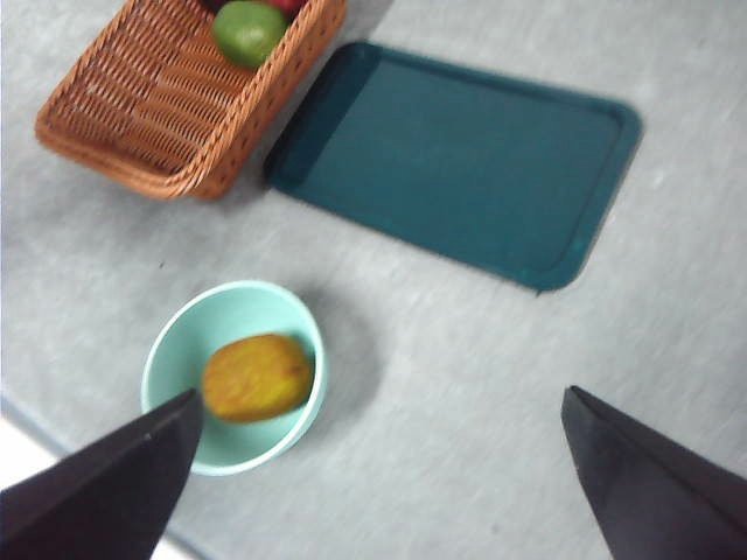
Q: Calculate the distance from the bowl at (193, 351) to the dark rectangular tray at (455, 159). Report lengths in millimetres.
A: Close to 241 millimeters.
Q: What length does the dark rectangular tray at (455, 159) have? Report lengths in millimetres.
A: Maybe 272 millimeters.
